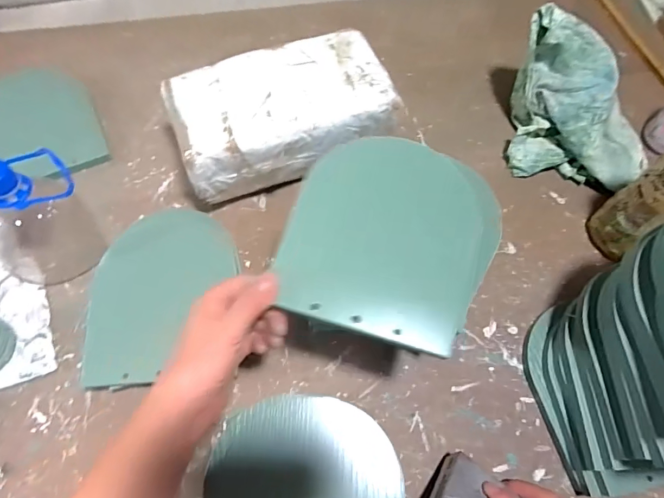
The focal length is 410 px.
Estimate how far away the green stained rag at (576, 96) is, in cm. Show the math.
Edge pixels: (572, 13), (572, 181)
Actual size ≈ 20.0 cm
Apparent size = 181 - 13 = 168 px
Distance from the camera = focal length · actual size / apparent size = 410 · 20.0 / 168 = 48.8 cm
